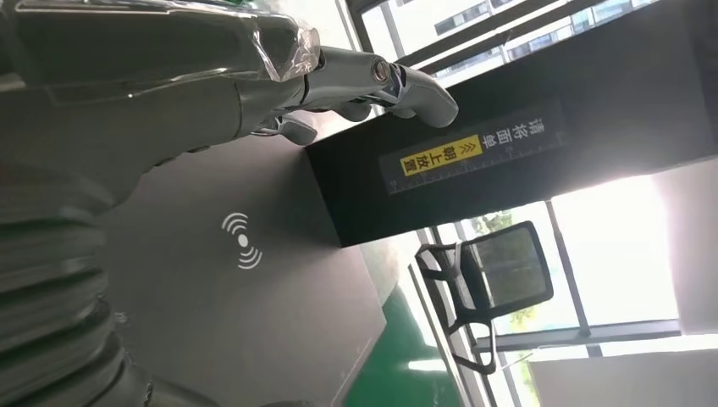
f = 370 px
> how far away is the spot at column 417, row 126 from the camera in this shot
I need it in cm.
37.0
